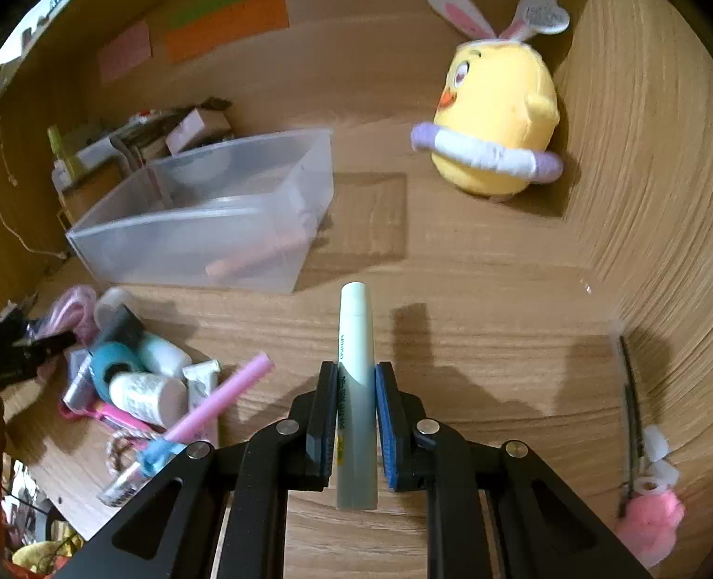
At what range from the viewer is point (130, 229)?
0.567 feet

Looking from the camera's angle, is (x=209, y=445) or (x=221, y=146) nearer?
(x=209, y=445)

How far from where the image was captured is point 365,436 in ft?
0.299

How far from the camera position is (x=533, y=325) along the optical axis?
0.166 metres

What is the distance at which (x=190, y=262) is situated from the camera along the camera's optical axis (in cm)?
19.4

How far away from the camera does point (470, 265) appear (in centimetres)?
21.0

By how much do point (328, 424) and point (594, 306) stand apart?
0.216m

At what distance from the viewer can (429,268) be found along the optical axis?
0.212 meters

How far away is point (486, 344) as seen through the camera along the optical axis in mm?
161

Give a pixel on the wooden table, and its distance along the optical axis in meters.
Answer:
(476, 289), 0.192 meters

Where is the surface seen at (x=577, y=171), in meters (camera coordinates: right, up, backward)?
(0.220, 0.120, -0.210)

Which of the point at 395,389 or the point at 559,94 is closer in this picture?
the point at 395,389

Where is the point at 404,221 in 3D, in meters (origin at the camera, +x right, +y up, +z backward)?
(0.043, 0.062, -0.258)

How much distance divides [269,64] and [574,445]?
50.3cm

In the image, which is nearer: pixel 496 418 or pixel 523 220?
pixel 496 418

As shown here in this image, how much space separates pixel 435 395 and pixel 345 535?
0.085 m

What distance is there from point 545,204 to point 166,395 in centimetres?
38.6

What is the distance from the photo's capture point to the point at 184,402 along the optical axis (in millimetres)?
136
